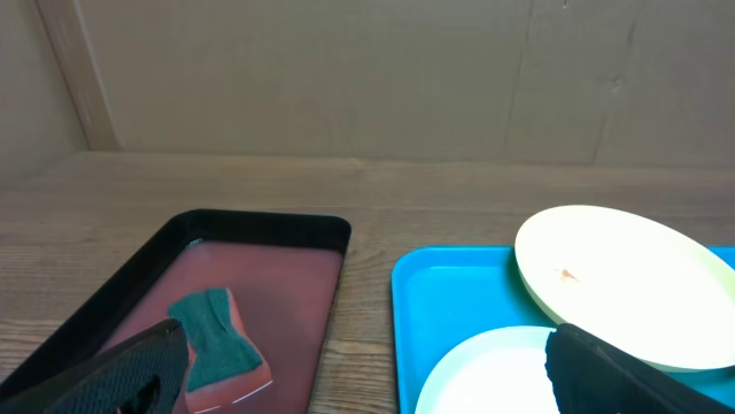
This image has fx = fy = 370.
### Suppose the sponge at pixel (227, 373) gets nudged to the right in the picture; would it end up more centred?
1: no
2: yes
2

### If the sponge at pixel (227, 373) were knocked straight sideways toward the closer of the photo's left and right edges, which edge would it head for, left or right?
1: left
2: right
1

